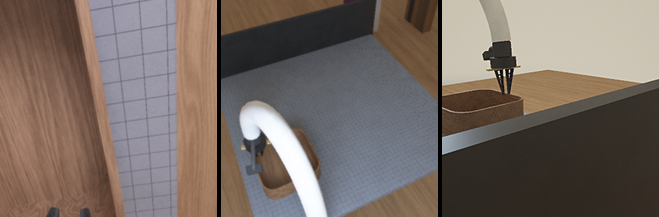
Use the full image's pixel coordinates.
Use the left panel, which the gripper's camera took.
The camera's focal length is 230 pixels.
farther from lens, the point at (136,152) or the bin at (7,107)	The point at (136,152)
the point at (34,42) depth value	16 centimetres
depth reading for the point at (32,164)	21 centimetres
the point at (156,169) z-depth	23 centimetres
spatial distance the point at (32,164) to the point at (209,153)	119 centimetres
the point at (209,153) z distance from camera	123 centimetres
direct distance the point at (156,169)–the bin at (7,107)	15 centimetres
